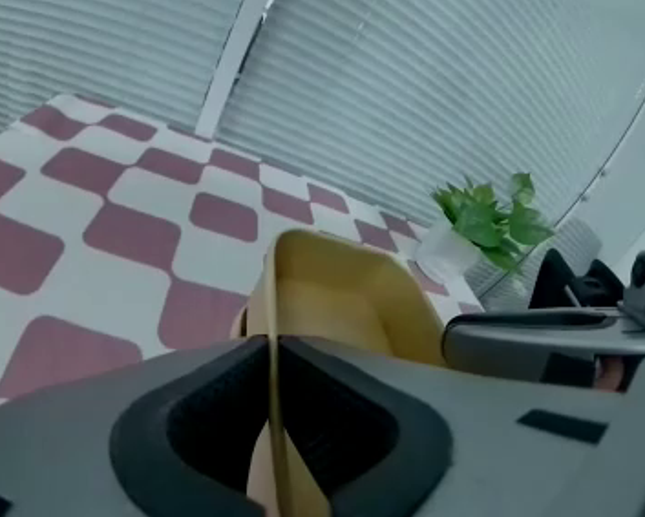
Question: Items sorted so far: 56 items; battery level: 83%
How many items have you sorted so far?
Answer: 56 items

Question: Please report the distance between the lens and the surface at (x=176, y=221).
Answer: 25.8 cm

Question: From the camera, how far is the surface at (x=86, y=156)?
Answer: 23.3 cm

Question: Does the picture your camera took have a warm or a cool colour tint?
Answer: A cool, bluish-green tint.

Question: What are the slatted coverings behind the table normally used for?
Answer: They are normally used to block or control light and give privacy.

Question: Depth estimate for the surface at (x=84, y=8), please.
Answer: 21.1 cm

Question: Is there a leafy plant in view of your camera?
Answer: Yes, there is a leafy green plant in a pale pot.

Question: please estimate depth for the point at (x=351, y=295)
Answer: 20.3 cm

